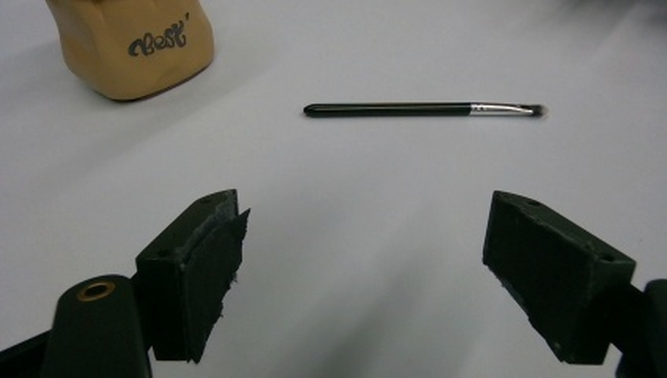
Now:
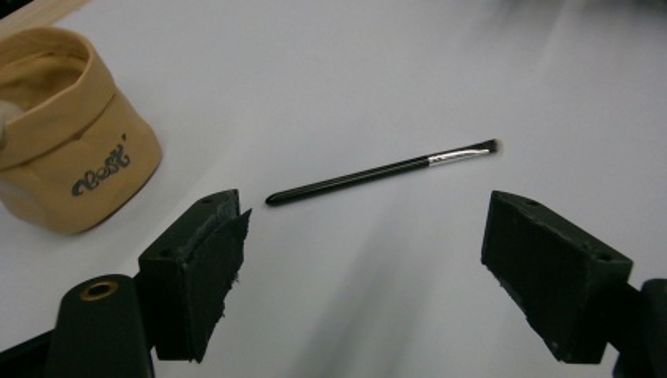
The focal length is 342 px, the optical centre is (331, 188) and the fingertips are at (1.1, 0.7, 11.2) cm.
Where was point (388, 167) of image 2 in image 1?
[430, 105]
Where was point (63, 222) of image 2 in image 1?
[112, 81]
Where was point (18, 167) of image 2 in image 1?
[90, 2]
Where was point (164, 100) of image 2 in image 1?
[225, 20]
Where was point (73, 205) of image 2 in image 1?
[125, 65]
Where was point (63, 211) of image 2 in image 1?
[115, 68]
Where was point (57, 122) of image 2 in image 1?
out of view
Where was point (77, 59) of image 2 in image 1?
out of view
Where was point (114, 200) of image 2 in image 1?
[162, 78]
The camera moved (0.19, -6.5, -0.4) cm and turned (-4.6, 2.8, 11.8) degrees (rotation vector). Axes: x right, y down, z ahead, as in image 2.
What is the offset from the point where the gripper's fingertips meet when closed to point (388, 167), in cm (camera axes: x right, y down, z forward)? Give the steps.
In image 1: (430, 105)
Lens distortion: small
Corrected for the turn = (430, 105) rotated by (4.6, -2.8, -11.8) degrees = (392, 59)
Shift in y = 59 - 167 = -108 px
Pixels from centre = 59 - 188 = -129 px
Depth = (focal length * move down - pixels from centre * move ahead) / shift = (342 * (-6.5) - (-129) * (-0.4)) / (-108) = (-2223 - 51.6) / (-108) = -2274.6 / (-108) = 21.1 cm
Right of the camera = (x - centre x) * depth / focal length = (388 - 331) * 21.1 / 342 = 3.5 cm
Down from the camera = (y - centre y) * depth / focal length = (167 - 188) * 21.1 / 342 = -1.3 cm
Offset = (right, down, depth) - fingertips = (3.5, -1.3, 21.1) - (1.1, 0.7, 11.2) = (2.4, -2.0, 9.9) cm
Between the fingers? no
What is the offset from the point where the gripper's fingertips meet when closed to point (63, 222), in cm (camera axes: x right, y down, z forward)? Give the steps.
In image 1: (112, 81)
Lens distortion: small
Corrected for the turn = (112, 81) rotated by (4.6, -2.8, -11.8) degrees = (61, 98)
Shift in y = 98 - 222 = -124 px
Pixels from centre = 98 - 188 = -90 px
Depth = (focal length * move down - pixels from centre * move ahead) / shift = (342 * (-6.5) - (-90) * (-0.4)) / (-124) = (-2223 - 36) / (-124) = -2259 / (-124) = 18.2 cm
Right of the camera ≈ -14.5 cm
Down from the camera ≈ 1.9 cm
Offset = (right, down, depth) - fingertips = (-14.5, 1.9, 18.2) - (1.1, 0.7, 11.2) = (-15.6, 1.2, 7.0) cm
Between the fingers? no
